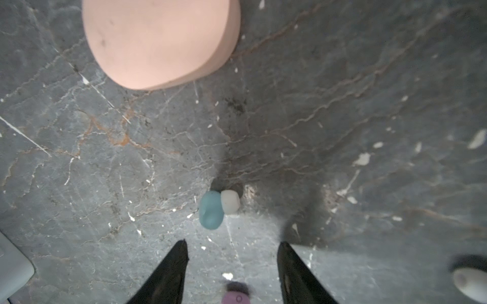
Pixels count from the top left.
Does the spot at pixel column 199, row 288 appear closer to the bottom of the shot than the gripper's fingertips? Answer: Yes.
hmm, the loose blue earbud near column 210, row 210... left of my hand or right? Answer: Left.
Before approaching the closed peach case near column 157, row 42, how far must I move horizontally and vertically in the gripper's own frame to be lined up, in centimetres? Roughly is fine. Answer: 2 centimetres to the left, 9 centimetres up.
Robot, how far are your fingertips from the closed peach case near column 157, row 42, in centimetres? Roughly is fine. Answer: Around 10 centimetres.
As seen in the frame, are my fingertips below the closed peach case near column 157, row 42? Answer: Yes.
